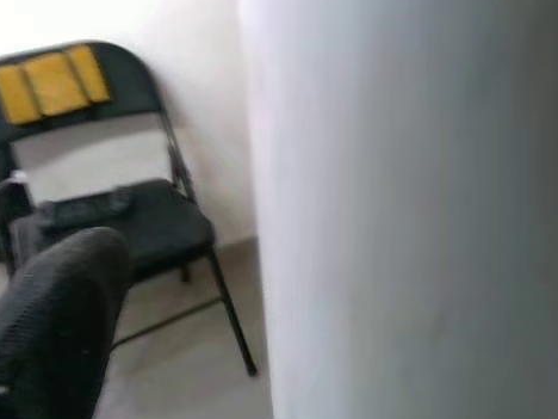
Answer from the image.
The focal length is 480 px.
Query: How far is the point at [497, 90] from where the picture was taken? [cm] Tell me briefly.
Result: About 11.8 cm.
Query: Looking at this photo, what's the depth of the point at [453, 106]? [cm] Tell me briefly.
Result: Approximately 12.1 cm.
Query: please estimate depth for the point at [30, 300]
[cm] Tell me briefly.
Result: 7.0 cm.
